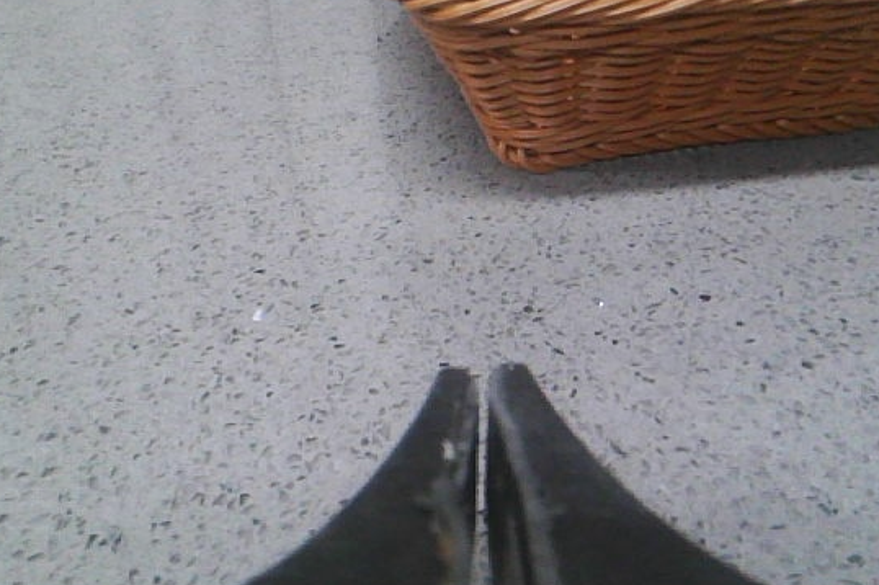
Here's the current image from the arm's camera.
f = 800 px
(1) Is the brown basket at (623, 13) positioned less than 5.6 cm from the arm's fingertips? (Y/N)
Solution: N
